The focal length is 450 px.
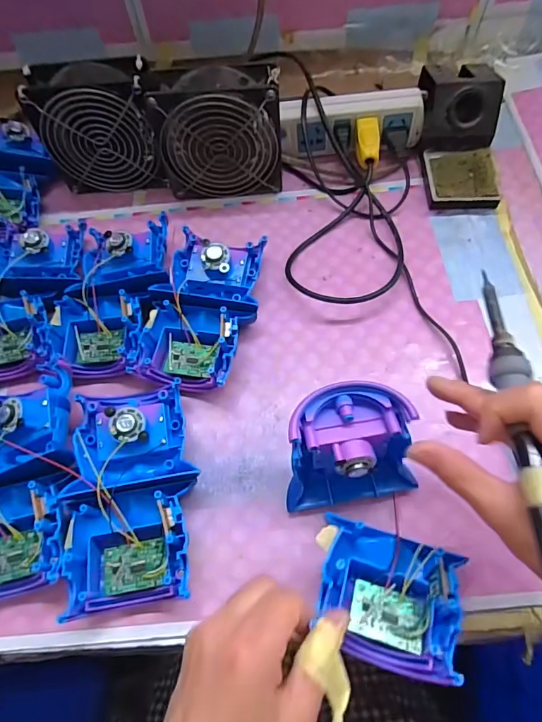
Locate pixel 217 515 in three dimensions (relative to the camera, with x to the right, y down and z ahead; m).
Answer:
(-0.041, 0.116, 0.336)

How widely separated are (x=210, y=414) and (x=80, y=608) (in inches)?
6.40

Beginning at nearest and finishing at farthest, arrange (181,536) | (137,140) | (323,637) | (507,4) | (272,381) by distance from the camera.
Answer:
1. (323,637)
2. (181,536)
3. (272,381)
4. (137,140)
5. (507,4)

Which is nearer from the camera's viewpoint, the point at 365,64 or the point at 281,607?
the point at 281,607

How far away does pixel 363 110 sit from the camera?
1.524 ft

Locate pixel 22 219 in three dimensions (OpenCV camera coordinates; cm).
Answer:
(-26.1, -14.9, 46.8)

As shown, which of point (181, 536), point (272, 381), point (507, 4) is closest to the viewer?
point (181, 536)

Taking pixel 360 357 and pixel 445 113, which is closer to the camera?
pixel 360 357

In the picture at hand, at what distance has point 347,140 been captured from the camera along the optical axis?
0.479 m

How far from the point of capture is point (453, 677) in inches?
9.31

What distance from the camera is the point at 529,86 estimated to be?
53.6cm

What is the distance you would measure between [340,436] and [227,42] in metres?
0.518

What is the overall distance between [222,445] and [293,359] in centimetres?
9.7

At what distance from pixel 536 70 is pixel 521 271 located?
12.25 inches

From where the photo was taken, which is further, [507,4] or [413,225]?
[507,4]

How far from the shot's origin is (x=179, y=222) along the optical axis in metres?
0.477

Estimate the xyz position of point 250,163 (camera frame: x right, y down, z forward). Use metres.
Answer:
(-0.021, -0.200, 0.452)

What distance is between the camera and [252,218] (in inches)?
18.90

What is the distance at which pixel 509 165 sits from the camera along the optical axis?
0.490m

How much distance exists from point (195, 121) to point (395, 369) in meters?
0.291

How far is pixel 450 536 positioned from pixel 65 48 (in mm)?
689

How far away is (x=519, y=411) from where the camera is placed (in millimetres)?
223

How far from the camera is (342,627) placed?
24.2 centimetres
